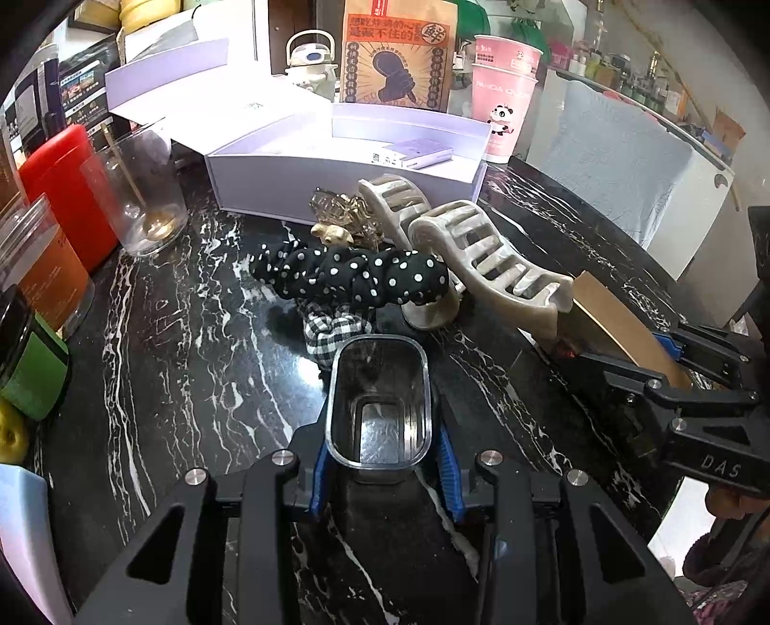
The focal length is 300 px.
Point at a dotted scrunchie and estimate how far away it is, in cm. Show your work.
Location: (365, 279)
Edges: (347, 302), (351, 248)
Span in pixels = √((351 - 347)² + (302 - 248)²) = 54 px
True span ≈ 2.4 cm
Depth = focal length · true span / span in pixels = 300 · 2.4 / 54 = 13.3 cm
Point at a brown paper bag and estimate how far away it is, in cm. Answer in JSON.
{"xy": [375, 74], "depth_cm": 29.5}
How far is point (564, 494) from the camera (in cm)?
5.9
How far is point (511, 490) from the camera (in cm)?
6.3
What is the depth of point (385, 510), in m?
0.102
